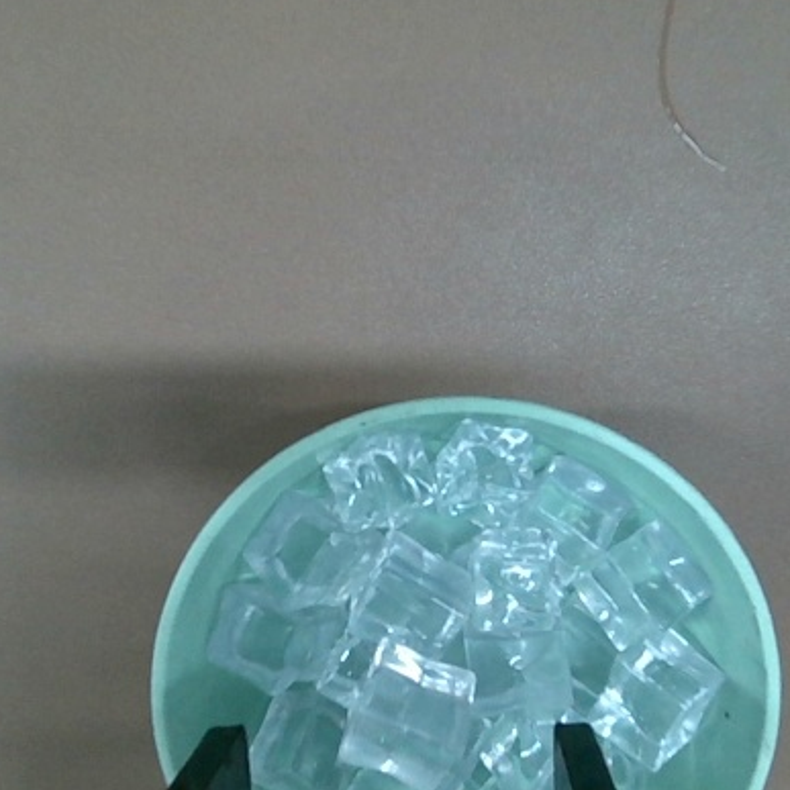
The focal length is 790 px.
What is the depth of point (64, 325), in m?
0.210
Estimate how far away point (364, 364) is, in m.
0.211
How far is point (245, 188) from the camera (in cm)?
20.4
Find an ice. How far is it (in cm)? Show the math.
Location: (272, 646)
Opposite edges: (214, 625), (326, 658)
Size in pixels = √((326 - 214)² + (658 - 625)²) = 117 px
Actual size ≈ 2.7 cm
Distance from the camera = focal length · actual size / size in pixels = 790 · 2.7 / 117 = 18.2 cm
